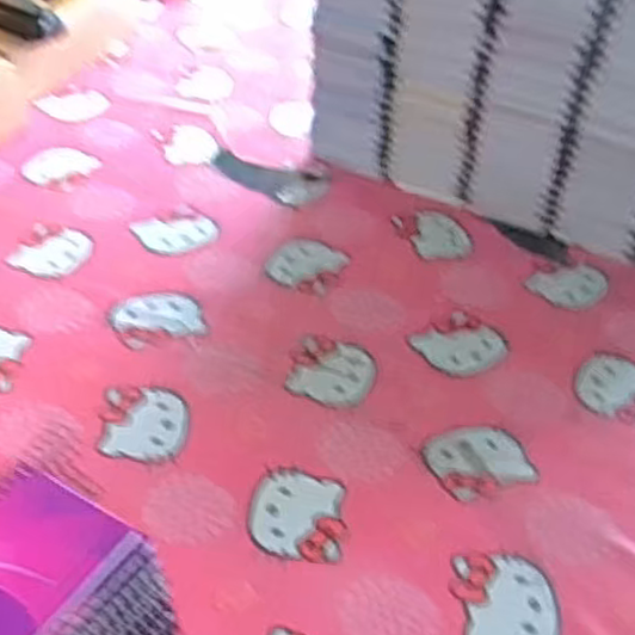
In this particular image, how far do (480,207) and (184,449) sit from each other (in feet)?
1.451

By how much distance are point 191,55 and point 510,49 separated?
20.57 inches

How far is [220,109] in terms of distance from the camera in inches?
44.19

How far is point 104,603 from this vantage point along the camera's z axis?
422mm

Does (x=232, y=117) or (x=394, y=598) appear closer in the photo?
(x=394, y=598)

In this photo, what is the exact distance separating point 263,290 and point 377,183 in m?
0.235

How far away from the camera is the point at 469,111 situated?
2.928 ft

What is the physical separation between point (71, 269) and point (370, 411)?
341mm

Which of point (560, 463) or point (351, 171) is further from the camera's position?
point (351, 171)

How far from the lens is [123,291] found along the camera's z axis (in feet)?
2.699

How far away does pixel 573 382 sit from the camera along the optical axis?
2.466ft

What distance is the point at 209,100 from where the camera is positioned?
3.734 ft

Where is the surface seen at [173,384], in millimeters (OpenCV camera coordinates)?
(-123, 59, 728)

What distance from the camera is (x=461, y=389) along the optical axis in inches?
28.89

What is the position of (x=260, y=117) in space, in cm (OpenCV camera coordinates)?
(-7.0, -24.4, 110.8)

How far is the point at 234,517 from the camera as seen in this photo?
620mm

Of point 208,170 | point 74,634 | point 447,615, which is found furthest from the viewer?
point 208,170

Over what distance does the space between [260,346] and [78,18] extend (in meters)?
0.647

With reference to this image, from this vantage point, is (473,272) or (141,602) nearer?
(141,602)

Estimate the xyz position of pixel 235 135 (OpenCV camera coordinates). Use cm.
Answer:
(-9.7, -21.4, 106.2)

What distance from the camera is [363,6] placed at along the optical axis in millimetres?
894

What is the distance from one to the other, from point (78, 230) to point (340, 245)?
10.65 inches

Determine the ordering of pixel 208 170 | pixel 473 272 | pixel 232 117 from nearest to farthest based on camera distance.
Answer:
pixel 473 272 < pixel 208 170 < pixel 232 117
